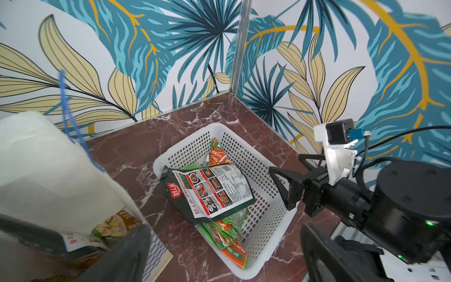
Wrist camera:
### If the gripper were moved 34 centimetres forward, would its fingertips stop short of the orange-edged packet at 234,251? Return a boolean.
False

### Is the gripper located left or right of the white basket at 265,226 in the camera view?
left

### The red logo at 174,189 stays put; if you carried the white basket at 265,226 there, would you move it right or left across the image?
left

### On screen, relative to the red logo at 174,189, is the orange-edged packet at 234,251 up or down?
down

